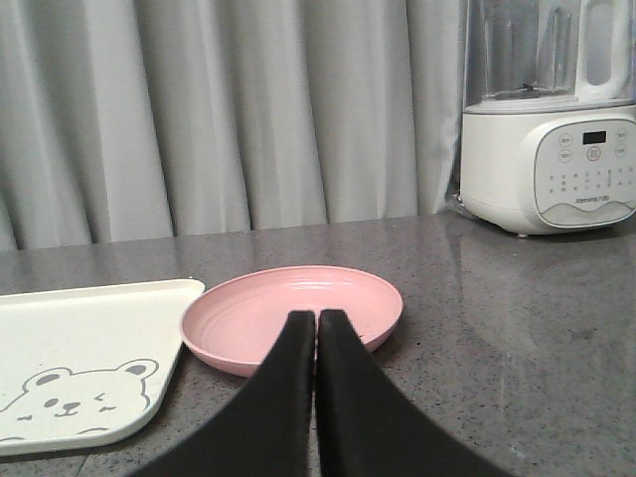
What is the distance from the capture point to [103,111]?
2.481 feet

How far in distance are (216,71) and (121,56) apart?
0.14 m

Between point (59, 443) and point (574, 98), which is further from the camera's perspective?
point (574, 98)

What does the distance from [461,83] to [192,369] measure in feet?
1.95

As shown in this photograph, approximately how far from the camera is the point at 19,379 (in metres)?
0.40

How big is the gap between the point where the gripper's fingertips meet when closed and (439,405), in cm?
25.0

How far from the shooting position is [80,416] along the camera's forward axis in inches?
13.62

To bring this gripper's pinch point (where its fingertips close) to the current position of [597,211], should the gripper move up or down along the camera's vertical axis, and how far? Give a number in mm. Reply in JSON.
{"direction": "up", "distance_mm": 46}

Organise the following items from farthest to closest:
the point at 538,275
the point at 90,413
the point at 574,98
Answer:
the point at 574,98 > the point at 538,275 > the point at 90,413

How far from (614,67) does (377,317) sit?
464 millimetres

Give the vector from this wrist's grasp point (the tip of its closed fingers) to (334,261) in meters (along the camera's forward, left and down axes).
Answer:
(0.513, -0.021, 0.020)

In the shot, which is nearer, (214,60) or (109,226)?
(214,60)

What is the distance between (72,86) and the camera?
2.482 feet

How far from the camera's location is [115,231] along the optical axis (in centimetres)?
80.9

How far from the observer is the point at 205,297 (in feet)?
1.58

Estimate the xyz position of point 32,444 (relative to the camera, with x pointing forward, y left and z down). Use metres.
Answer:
(0.312, 0.180, 0.140)

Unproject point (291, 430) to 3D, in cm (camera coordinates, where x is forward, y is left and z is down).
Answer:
(6.9, 0.4, 2.9)

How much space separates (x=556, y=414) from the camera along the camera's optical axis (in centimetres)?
31.9

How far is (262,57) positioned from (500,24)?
13.71 inches

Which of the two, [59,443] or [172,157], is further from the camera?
[172,157]

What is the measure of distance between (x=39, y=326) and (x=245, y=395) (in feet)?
1.65

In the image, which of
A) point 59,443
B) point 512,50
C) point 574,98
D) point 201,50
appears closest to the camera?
point 59,443

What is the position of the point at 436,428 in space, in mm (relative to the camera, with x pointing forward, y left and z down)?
(71, -17, 30)

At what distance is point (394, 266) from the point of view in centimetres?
60.1

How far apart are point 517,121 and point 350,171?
0.28 meters

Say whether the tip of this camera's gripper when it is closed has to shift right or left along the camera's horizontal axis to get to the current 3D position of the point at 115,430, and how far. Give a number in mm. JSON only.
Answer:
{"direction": "left", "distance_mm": 128}

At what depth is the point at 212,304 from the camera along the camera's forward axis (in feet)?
1.58
